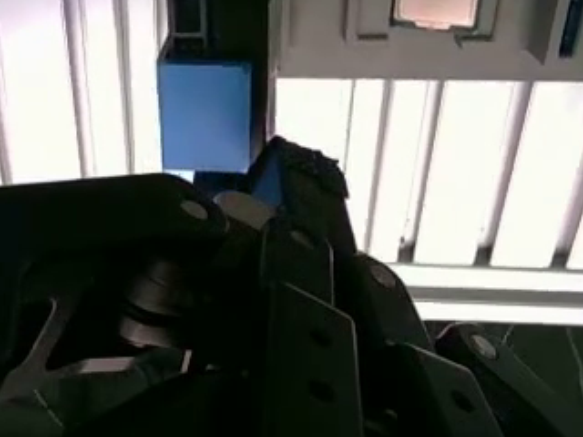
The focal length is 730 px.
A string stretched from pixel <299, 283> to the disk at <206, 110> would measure three inches.
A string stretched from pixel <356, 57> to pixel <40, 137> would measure six inches.
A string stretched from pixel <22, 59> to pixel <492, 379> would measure eleven inches.
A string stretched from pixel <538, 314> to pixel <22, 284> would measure fourteen inches.
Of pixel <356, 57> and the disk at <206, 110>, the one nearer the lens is the disk at <206, 110>.
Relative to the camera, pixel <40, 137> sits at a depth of thirteen inches.
